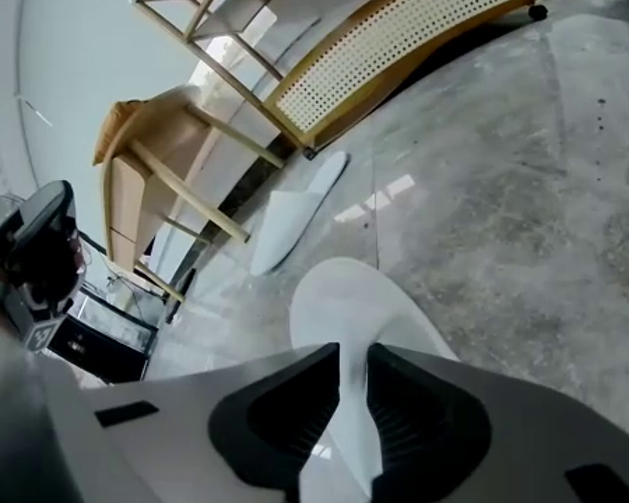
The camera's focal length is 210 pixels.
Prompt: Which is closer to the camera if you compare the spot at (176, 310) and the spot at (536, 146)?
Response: spot at (536, 146)

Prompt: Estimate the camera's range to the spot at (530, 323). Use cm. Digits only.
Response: 7.1

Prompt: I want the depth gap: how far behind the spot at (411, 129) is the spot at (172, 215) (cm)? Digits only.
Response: 106.1

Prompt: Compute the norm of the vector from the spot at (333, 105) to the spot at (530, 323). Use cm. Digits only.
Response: 53.3

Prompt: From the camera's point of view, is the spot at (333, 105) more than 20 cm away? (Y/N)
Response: Y

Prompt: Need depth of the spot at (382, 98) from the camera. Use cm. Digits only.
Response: 40.3

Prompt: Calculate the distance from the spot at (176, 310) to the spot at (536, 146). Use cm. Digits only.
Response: 156.3

